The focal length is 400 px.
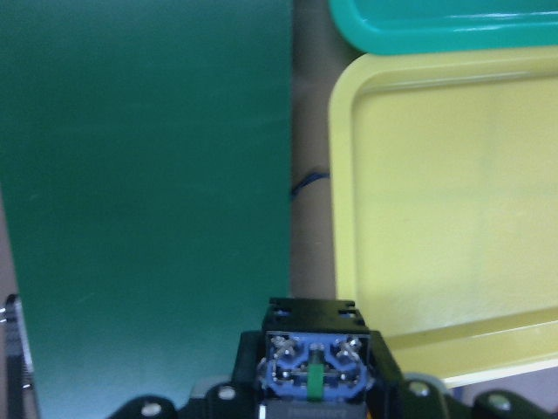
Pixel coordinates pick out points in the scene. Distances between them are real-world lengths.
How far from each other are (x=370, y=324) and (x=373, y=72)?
19.7cm

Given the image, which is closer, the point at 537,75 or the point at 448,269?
the point at 537,75

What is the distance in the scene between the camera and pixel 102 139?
7.89 inches

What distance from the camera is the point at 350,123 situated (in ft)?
0.846

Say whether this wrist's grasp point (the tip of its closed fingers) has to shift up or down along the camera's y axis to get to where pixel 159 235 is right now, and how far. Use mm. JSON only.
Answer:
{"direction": "up", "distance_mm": 45}

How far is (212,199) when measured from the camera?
0.216 meters

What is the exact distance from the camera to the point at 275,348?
5.18 inches

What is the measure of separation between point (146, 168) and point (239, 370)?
0.125 meters

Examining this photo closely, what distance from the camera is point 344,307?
15.0 cm

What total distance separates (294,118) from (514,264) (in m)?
0.222

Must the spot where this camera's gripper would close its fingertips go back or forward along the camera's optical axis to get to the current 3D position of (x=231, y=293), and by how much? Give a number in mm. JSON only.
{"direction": "forward", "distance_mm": 72}

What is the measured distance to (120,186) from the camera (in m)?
0.208

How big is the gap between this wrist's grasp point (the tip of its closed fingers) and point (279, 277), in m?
0.077

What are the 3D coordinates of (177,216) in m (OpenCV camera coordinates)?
(-0.057, 0.005, 0.216)

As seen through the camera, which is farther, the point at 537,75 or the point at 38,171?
the point at 537,75

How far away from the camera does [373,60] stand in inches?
9.81

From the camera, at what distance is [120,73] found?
194mm

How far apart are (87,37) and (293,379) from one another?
0.175 m

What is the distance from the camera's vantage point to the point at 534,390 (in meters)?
0.385

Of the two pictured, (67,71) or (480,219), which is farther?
(480,219)

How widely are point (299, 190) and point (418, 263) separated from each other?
0.375 feet

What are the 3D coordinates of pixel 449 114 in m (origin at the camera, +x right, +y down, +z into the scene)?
(0.120, -0.067, 0.293)

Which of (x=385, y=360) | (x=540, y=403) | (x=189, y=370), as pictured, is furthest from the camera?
(x=540, y=403)

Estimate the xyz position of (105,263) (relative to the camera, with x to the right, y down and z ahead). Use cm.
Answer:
(-9.7, 3.0, 21.7)

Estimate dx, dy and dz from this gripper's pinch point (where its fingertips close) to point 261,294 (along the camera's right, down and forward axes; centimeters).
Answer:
(-2.4, -0.9, 7.4)

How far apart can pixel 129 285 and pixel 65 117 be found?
9.3 centimetres

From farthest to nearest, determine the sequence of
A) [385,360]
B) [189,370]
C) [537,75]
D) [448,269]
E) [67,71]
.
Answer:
[448,269], [537,75], [189,370], [67,71], [385,360]
